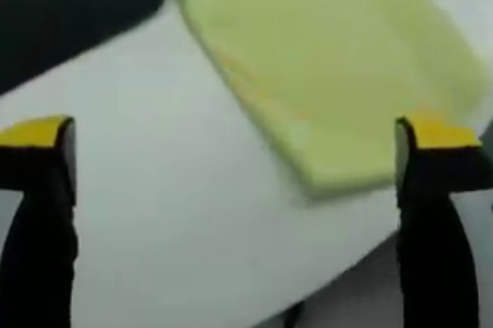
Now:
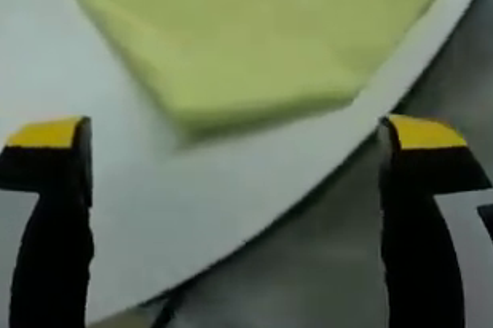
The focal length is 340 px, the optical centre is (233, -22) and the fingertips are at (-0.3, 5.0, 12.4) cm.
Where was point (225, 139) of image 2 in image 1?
[337, 200]
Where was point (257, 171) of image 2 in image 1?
[352, 222]
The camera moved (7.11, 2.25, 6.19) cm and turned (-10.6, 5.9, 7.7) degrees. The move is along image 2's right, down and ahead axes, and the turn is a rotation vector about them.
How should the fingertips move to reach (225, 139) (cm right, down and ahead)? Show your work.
In image 1: (337, 200)
Lens distortion: too large to triangulate
Depth ≈ 16.0 cm
Right of the camera ≈ -0.4 cm
Down from the camera ≈ 8.2 cm
Offset = (right, down, depth) - fingertips = (-0.4, 8.2, 16.0) - (-0.3, 5.0, 12.4) = (-0.1, 3.2, 3.6) cm
Is that point where the fingertips would close? no
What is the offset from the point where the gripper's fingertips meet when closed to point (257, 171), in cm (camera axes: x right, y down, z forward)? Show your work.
In image 1: (352, 222)
Lens distortion: too large to triangulate
Depth ≈ 15.2 cm
Right of the camera ≈ 1.2 cm
Down from the camera ≈ 9.8 cm
Offset = (right, down, depth) - fingertips = (1.2, 9.8, 15.2) - (-0.3, 5.0, 12.4) = (1.5, 4.8, 2.8) cm
Is that point where the fingertips would close? no
